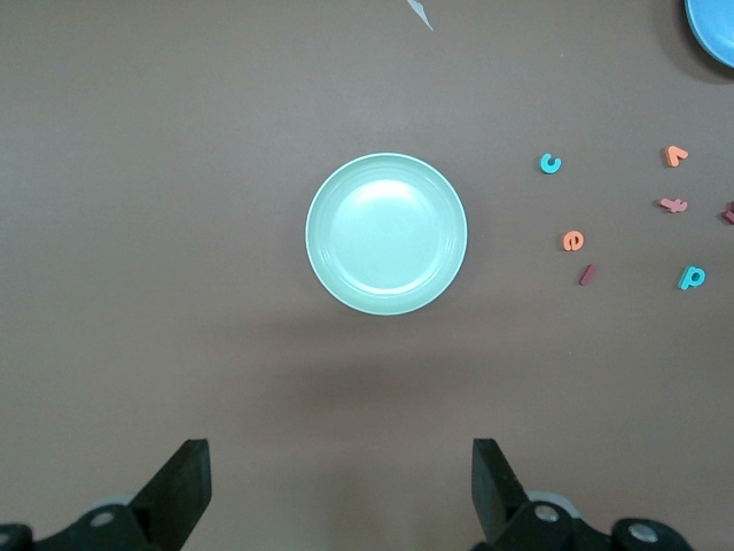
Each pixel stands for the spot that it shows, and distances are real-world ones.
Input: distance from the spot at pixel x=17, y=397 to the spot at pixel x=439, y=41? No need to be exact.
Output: Around 72 cm.
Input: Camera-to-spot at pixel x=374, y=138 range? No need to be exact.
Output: Around 55 cm.
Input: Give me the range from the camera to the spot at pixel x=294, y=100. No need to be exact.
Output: Around 54 cm.
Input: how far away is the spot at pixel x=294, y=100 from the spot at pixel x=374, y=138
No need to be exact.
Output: Around 11 cm.
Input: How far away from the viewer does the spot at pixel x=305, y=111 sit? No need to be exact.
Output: Around 54 cm.
